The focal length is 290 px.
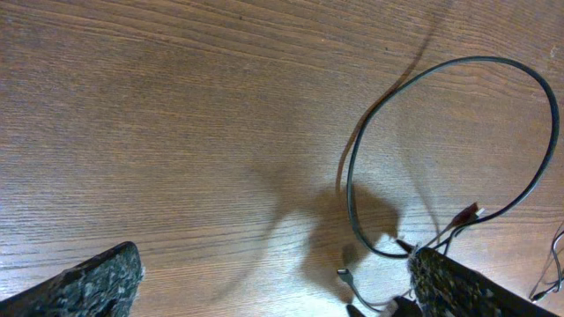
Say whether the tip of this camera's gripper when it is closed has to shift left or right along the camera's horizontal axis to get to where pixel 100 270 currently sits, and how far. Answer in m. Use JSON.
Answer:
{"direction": "left", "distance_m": 0.046}

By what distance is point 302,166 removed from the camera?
251 millimetres

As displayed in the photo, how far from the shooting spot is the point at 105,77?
0.18 meters

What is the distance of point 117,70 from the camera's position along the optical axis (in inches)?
7.15

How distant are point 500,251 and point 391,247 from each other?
0.21m

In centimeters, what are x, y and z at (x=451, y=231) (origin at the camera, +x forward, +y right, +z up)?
(35.6, 21.2, -9.1)

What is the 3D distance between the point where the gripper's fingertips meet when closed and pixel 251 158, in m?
0.14

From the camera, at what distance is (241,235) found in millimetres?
254

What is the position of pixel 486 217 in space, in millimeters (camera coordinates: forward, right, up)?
(369, 264, -77)

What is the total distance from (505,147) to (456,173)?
0.244 ft

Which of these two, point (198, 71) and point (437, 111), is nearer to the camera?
point (198, 71)

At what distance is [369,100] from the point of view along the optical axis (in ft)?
0.82

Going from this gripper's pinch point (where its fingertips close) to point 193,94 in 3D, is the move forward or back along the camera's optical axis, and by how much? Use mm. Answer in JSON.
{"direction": "forward", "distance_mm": 106}

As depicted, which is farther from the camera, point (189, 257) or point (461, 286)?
point (189, 257)

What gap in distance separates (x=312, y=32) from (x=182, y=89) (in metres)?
0.10

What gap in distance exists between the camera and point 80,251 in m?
0.21

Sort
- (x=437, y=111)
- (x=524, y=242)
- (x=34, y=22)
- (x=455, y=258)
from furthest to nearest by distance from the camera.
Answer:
(x=524, y=242)
(x=455, y=258)
(x=437, y=111)
(x=34, y=22)

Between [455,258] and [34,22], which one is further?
[455,258]

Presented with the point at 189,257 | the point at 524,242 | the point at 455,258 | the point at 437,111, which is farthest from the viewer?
the point at 524,242

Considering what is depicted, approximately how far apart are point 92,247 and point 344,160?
21.7 cm

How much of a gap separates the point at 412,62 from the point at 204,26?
179mm

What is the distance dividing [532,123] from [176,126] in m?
0.40

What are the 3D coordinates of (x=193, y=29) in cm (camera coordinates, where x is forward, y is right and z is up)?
(18.8, -5.9, 8.6)

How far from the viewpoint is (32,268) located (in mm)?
205

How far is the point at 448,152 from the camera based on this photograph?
30.6 centimetres

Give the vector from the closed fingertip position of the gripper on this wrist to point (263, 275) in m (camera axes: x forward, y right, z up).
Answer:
(0.183, -0.018, -0.079)

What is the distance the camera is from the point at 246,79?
21.0 centimetres
